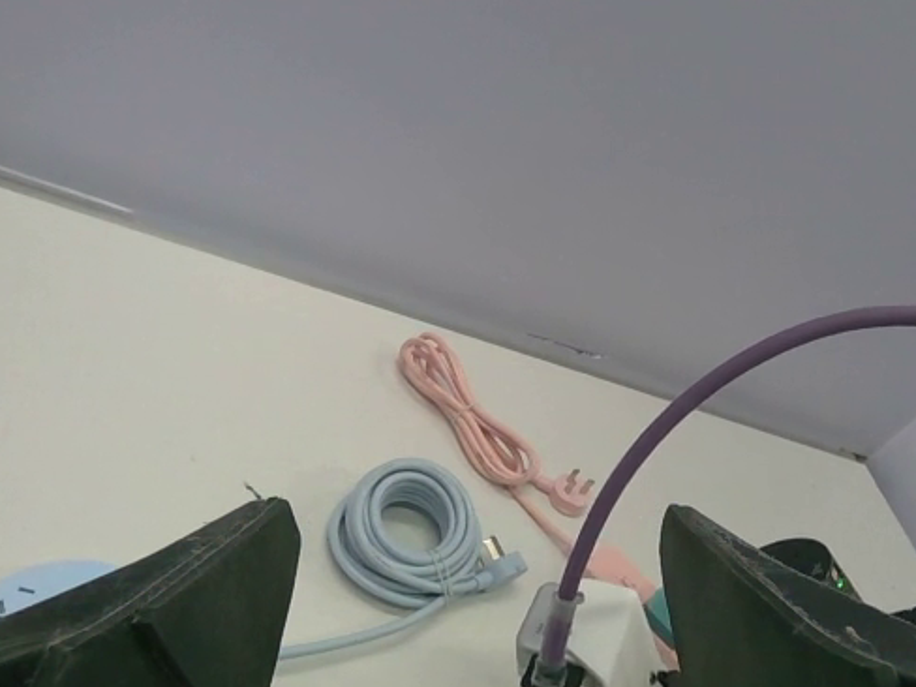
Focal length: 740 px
[INFO] side shift to align with the round blue socket: 241 mm to the left
[INFO] gripper approach offset of the round blue socket: 95 mm
